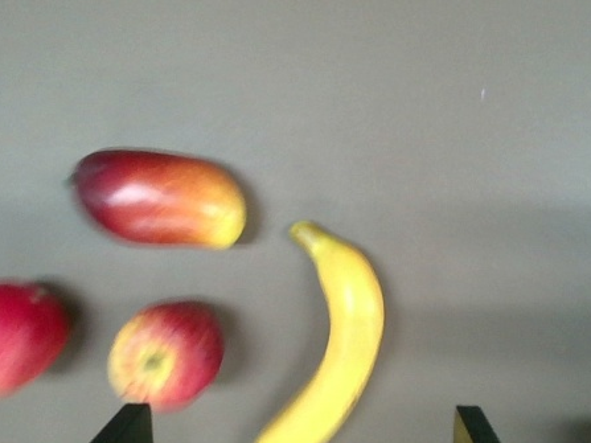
In this image, is the apple narrower than 1 in?

no

Guess how far the apple is from the lens. I need it in inches. Tell me briefly.

13 in.

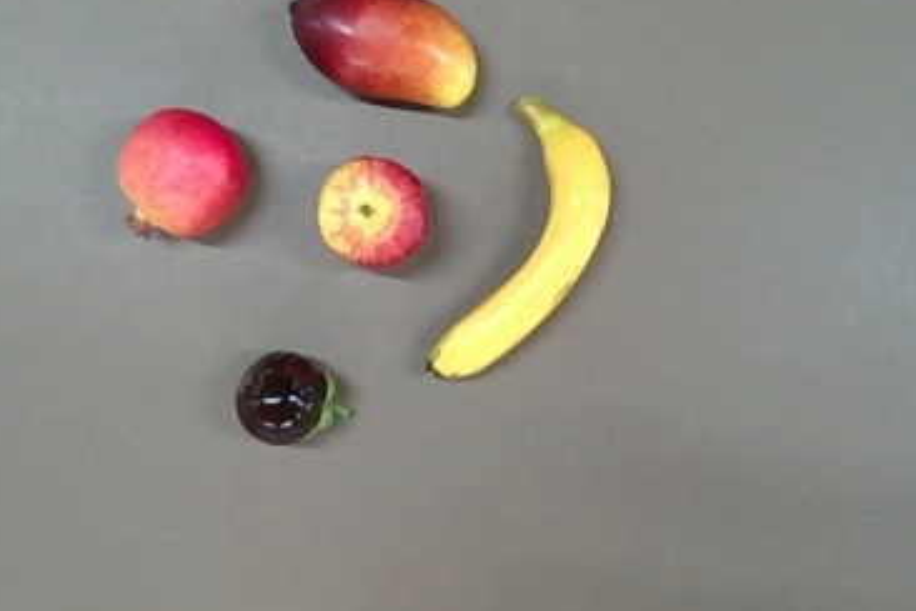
Guess how far the banana is from the lens. I need it in inches. Tell me briefly.

25 in.

